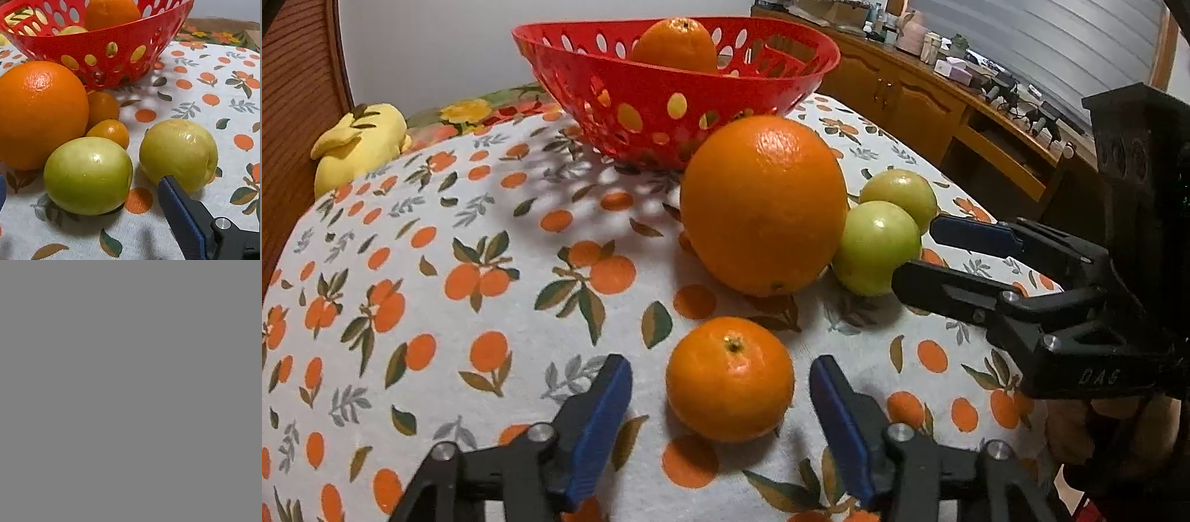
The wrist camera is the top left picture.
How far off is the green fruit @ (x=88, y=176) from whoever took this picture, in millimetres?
122 mm

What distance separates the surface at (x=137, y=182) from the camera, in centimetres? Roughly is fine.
17 cm

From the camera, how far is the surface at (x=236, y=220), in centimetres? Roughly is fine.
14 cm

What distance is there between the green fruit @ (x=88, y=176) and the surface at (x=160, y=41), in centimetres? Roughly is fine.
15 cm

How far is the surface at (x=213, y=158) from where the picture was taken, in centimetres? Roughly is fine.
14 cm

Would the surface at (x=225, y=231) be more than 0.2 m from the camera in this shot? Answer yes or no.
No

